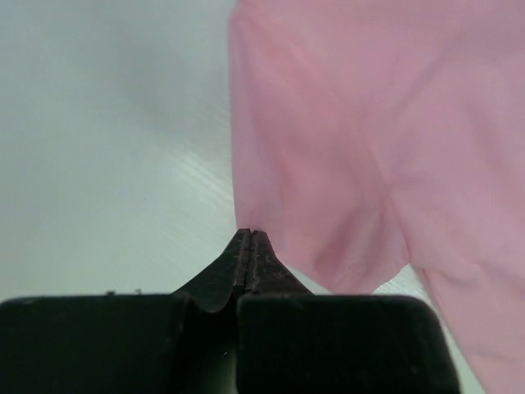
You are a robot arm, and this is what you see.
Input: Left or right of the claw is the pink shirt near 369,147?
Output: right
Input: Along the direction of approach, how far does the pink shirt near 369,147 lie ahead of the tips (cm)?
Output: 6.5
